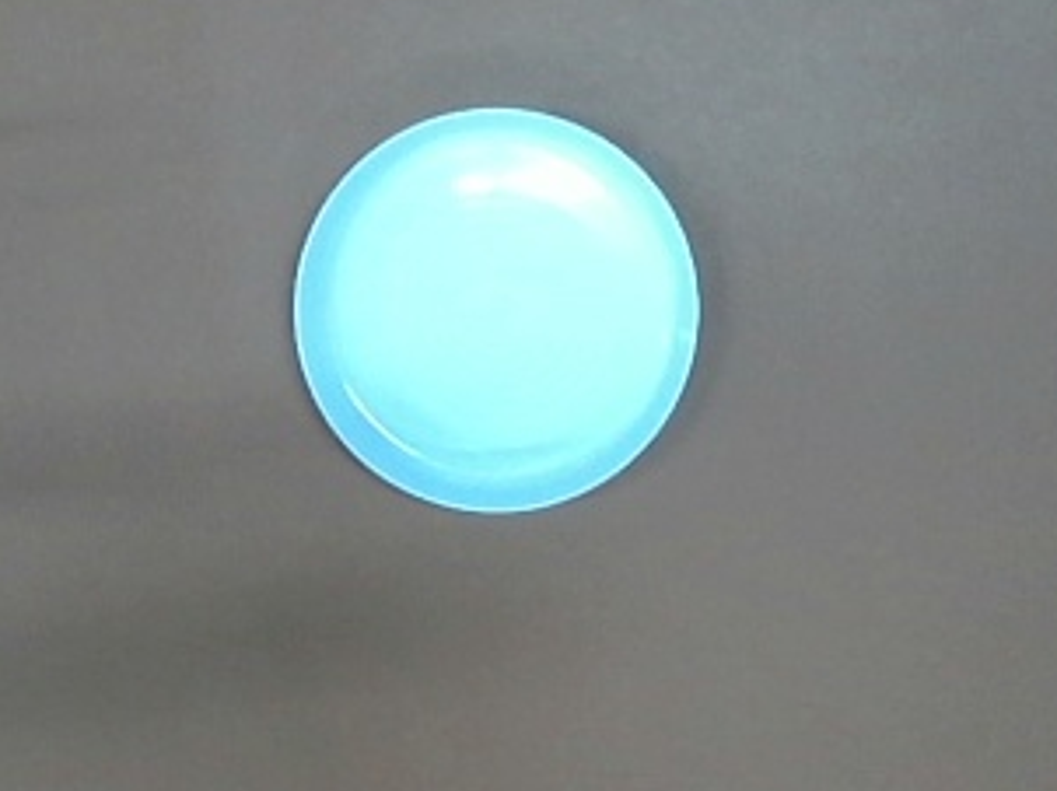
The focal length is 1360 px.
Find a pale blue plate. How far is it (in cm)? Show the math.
Pixel: (502, 302)
Edge pixels: (353, 168), (638, 452)
Span in pixels = sqrt((638 - 353)^2 + (452 - 168)^2) = 402 px
Actual span ≈ 18.4 cm
Distance = focal length * actual span / span in pixels = 1360 * 18.4 / 402 = 62.2 cm
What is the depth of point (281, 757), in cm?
66.4
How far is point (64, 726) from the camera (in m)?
0.663
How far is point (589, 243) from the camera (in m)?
0.625
